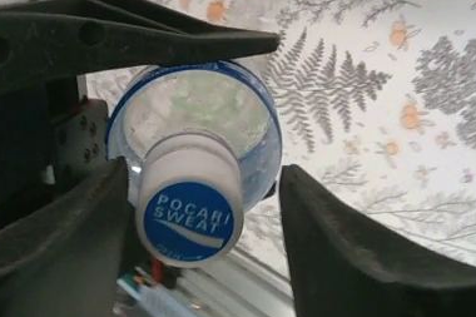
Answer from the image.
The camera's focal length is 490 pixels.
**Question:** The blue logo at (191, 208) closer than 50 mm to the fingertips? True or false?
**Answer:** true

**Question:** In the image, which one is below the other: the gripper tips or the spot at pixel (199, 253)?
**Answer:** the spot at pixel (199, 253)

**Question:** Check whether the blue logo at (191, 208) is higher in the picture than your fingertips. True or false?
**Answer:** false

